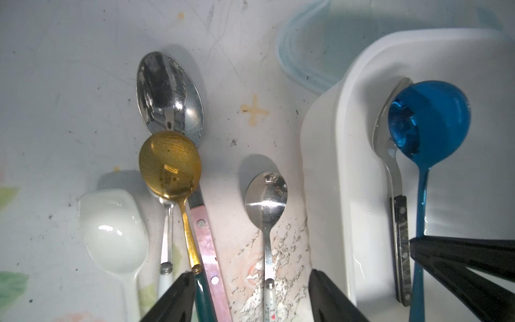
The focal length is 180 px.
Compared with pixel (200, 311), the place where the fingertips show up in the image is higher.
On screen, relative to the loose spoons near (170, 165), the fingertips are lower.
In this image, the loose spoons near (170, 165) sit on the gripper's left.
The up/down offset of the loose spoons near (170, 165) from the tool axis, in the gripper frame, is 1.3 inches up.
